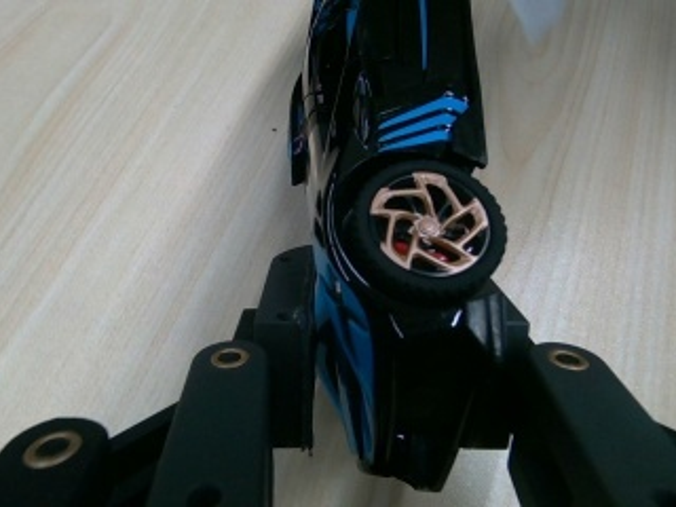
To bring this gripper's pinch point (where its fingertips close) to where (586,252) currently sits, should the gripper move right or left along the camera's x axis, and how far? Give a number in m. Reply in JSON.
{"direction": "right", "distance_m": 0.066}

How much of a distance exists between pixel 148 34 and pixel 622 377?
19.5 centimetres

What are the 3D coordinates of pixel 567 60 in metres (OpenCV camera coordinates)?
(0.085, -0.071, 0.170)

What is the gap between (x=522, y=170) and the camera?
0.487ft

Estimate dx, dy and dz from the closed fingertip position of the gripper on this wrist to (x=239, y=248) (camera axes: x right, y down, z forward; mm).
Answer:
(-37, -9, 22)

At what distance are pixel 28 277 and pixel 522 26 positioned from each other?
19.3 centimetres

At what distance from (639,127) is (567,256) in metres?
0.060

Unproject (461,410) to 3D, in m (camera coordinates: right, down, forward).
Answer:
(0.020, 0.025, 0.073)

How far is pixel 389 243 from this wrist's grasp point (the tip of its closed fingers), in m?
0.044

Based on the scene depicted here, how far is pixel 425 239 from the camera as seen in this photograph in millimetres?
71

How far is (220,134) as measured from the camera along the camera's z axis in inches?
6.04

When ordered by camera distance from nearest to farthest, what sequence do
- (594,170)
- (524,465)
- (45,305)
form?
1. (524,465)
2. (45,305)
3. (594,170)

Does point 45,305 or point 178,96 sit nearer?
point 45,305

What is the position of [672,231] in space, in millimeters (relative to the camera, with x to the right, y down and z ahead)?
(101, -7, 139)

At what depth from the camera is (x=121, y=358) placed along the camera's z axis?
0.396ft

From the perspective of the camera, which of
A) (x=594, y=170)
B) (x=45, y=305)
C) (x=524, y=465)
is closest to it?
(x=524, y=465)

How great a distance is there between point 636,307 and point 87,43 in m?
0.207

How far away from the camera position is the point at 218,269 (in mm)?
132

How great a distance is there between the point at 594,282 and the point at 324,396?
0.283 ft

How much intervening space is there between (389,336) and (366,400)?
0.042 ft

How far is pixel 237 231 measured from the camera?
13.8 centimetres

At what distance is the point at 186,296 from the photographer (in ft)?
0.422

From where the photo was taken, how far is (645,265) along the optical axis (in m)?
0.134

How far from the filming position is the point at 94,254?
134mm

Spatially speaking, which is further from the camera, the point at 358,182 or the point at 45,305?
the point at 45,305

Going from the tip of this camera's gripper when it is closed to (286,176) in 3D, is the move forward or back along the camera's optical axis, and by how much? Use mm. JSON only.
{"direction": "forward", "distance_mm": 32}

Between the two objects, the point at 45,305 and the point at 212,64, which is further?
the point at 212,64
